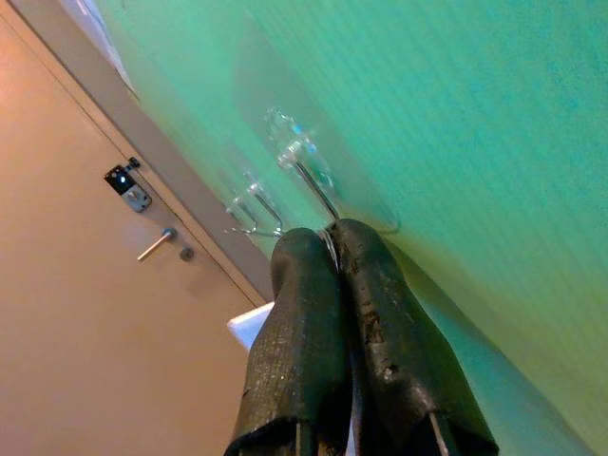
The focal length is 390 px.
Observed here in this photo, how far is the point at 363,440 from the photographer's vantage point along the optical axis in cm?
5.9

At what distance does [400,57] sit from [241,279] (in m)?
0.895

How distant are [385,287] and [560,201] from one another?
31mm

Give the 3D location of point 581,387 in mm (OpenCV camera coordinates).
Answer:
(53, 32, 74)

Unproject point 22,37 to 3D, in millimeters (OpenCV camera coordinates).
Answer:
(-630, -416, 860)

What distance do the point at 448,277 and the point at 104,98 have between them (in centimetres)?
98.8

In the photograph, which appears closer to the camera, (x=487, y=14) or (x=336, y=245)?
(x=487, y=14)

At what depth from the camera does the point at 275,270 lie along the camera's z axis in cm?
8.6

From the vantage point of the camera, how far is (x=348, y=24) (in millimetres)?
67

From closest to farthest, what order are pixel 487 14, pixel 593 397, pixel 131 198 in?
pixel 487 14
pixel 593 397
pixel 131 198

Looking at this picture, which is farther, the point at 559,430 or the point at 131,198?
the point at 131,198

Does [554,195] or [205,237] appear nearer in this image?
[554,195]

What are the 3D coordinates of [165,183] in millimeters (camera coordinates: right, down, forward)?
(-326, -94, 904)

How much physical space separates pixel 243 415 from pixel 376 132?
56mm

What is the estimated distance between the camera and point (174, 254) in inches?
35.55

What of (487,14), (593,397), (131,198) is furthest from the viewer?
(131,198)

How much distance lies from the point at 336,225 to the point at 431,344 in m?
0.042

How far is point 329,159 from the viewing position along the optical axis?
0.102 m

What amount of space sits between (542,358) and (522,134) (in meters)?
0.049

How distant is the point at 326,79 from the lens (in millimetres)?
81

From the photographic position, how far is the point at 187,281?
0.905m

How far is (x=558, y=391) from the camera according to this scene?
8.2cm

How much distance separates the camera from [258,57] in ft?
0.320
